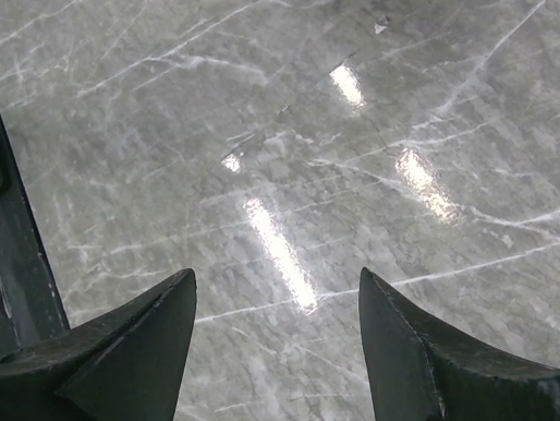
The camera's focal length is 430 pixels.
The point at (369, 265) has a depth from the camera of 32.6 centimeters.
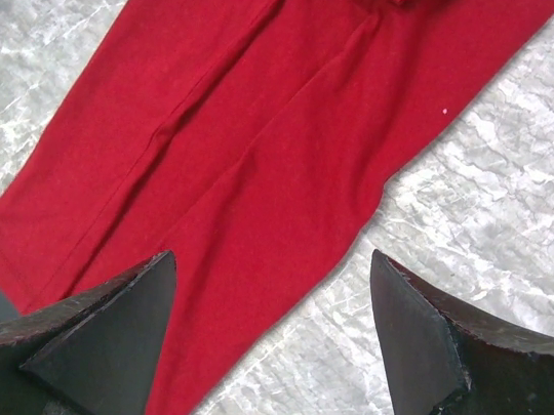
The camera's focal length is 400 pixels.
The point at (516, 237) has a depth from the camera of 25.2 centimeters.
